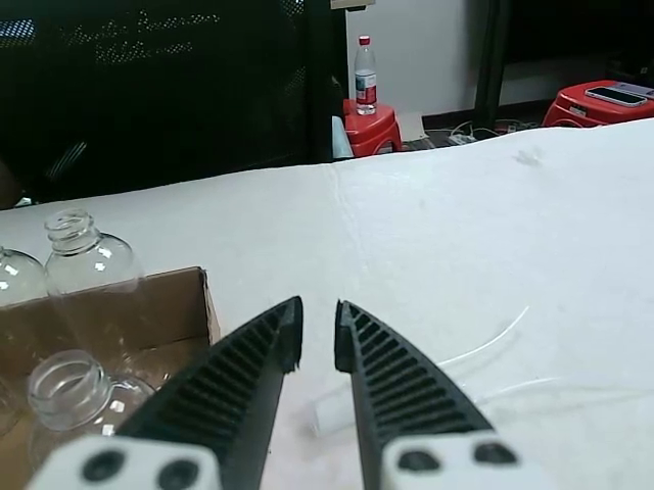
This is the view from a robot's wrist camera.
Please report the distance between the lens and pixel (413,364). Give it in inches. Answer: 4.2 inches
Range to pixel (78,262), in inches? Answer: 7.9 inches
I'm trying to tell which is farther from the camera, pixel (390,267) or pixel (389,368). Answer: Pixel (390,267)
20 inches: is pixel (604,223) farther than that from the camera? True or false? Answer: False
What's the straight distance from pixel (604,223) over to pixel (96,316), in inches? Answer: 13.9 inches
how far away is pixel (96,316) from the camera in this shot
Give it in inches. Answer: 8.9 inches
